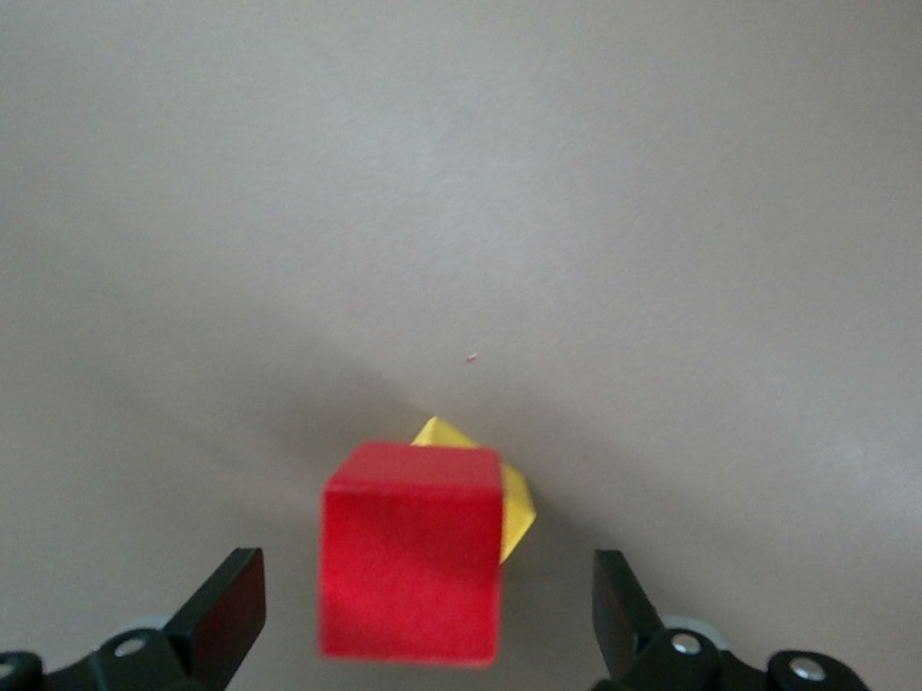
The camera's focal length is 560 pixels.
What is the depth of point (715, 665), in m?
0.098
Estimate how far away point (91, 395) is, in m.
0.245
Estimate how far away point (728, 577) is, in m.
0.250
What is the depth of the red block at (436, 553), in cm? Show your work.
True span ≈ 4.7 cm
Endpoints: (321, 550), (499, 556)
Apparent span = sqrt((499 - 321)^2 + (556 - 550)^2) = 178 px
Distance from the camera = focal length * true span / apparent span = 560 * 4.7 / 178 = 14.8 cm
